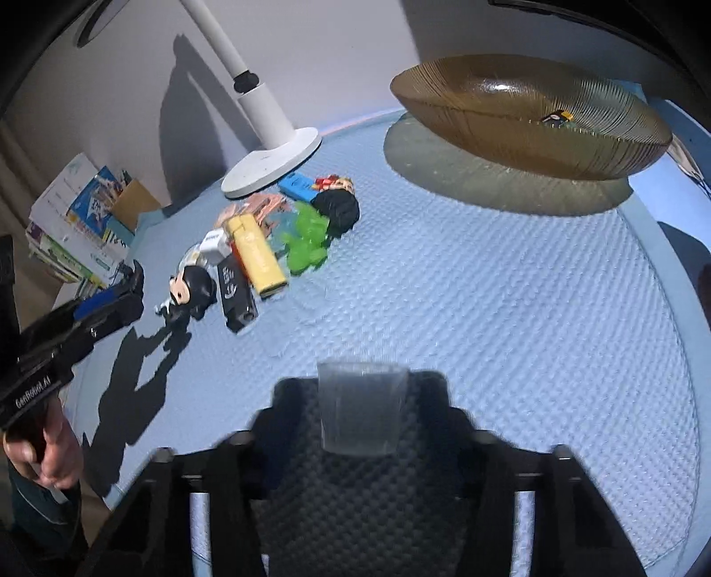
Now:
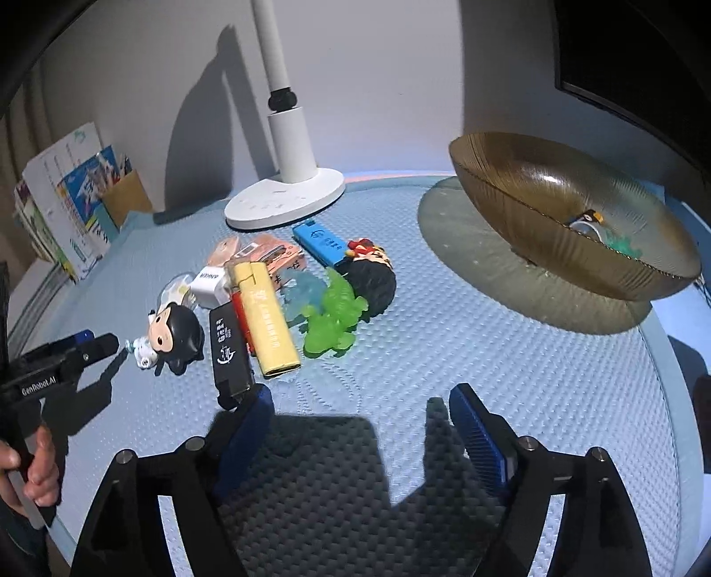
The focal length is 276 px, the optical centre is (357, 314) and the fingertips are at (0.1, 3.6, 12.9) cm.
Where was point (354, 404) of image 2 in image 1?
[329, 302]
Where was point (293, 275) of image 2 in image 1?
[277, 217]
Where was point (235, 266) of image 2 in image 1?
[228, 222]
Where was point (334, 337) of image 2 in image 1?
[307, 253]
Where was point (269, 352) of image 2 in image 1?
[259, 276]
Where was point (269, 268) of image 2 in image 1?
[257, 217]
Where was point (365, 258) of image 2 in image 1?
[328, 188]
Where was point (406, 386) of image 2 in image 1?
[370, 279]
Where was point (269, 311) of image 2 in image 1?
[258, 247]
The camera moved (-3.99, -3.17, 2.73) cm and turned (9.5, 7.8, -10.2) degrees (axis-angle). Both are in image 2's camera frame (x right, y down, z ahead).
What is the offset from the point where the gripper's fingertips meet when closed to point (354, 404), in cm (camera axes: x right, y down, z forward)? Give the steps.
Same point in image 1: (329, 302)
Lens distortion: small
Without the rotation = (329, 302) rotated by (-9.5, -7.8, 10.2) degrees = (289, 340)
Shift in x = 289 - 354 = -65 px
Pixels from centre = 289 - 357 = -68 px
Depth = (focal length × move right - pixels from centre × move ahead) / shift = (276 × (-3.99) - (-68) × 2.73) / (-65) = (-1101.24 - (-185.64)) / (-65) = -915.6 / (-65) = 14.1 cm
Right of the camera ≈ -0.2 cm
Down from the camera ≈ 4.8 cm
Offset = (right, down, depth) - fingertips = (-0.2, 4.8, 14.1) - (0.1, 3.6, 12.9) = (-0.3, 1.2, 1.2) cm
Between the fingers? maybe
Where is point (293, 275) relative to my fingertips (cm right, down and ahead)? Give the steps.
Same point in image 1: (277, 217)
Lens distortion: too large to triangulate
Depth ≈ 19.0 cm
Right of the camera = (x - centre x) × depth / focal length = (293 - 357) × 19.0 / 276 = -4.4 cm
Down from the camera = (y - centre y) × depth / focal length = (275 - 314) × 19.0 / 276 = -2.7 cm
Offset = (right, down, depth) - fingertips = (-4.4, -2.7, 19.0) - (0.1, 3.6, 12.9) = (-4.5, -6.3, 6.1) cm
Between the fingers? no
